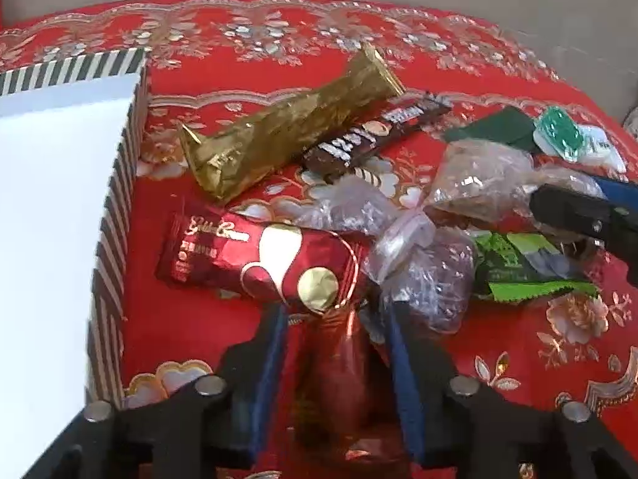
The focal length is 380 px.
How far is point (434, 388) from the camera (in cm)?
7.8
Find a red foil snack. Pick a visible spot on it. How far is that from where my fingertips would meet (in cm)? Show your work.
Where the fingertips would meet: at (333, 314), depth ≈ 13.1 cm
Red foil snack: at (304, 268), depth ≈ 13.1 cm
Ahead = object depth − fingertip depth = 13.1 − 13.1 = 0.0 cm
Right of the fingertips ≈ -1.0 cm
Down from the fingertips ≈ -1.6 cm
Total distance = √(ahead² + right² + down²) = √(0.0² + (-1.0)² + (-1.6)²) = 1.9 cm
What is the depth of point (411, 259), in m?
0.140
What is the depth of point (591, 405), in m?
0.134
